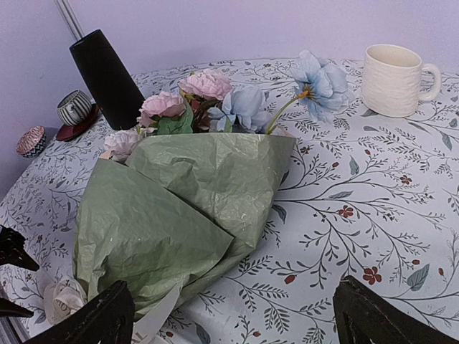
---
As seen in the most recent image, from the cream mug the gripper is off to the left.
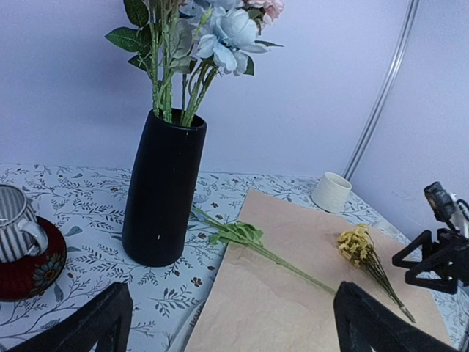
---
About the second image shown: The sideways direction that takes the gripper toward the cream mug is left.
